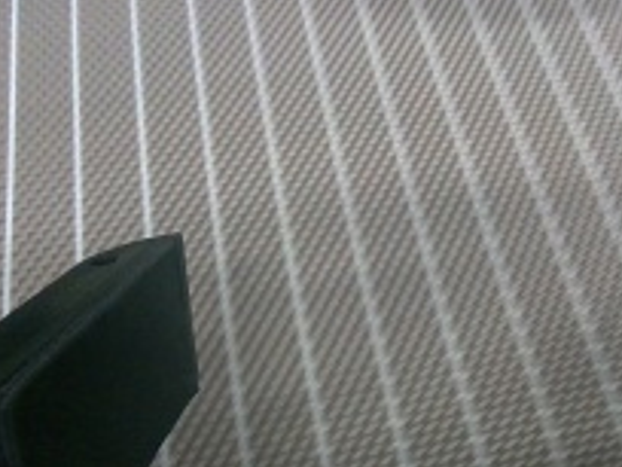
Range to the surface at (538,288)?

Somewhere near 12 cm.

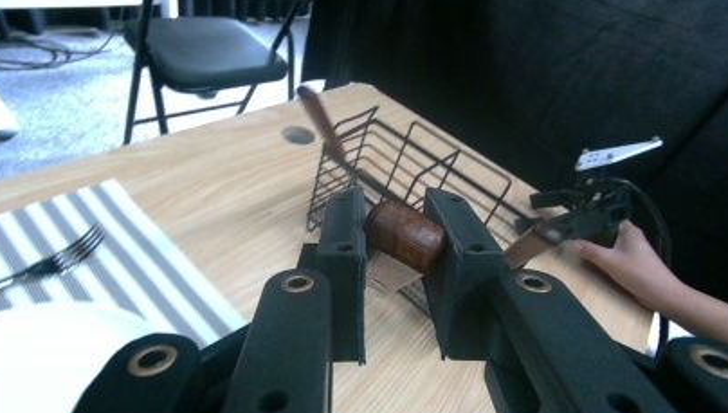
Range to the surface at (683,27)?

Somewhere near 105 cm.

